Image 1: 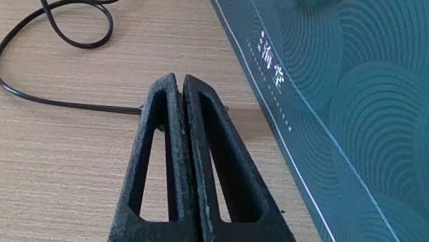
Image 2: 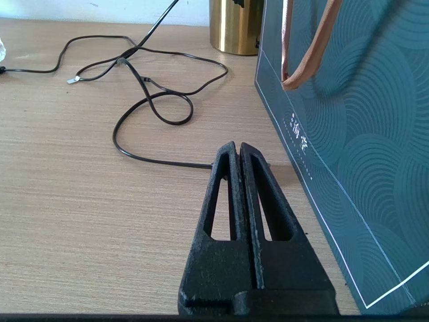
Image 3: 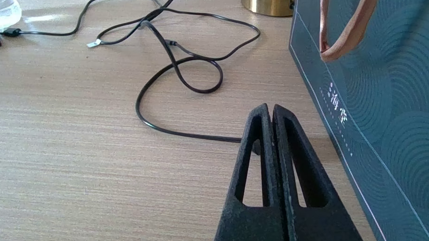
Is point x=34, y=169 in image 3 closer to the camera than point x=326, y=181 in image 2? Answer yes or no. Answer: no
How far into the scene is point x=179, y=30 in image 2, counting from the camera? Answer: 52.0 cm
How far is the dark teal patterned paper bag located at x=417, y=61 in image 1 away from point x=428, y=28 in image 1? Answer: 1.2 cm
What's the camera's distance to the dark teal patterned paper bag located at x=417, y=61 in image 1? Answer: 15.5 cm
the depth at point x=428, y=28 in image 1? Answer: 14.8 cm
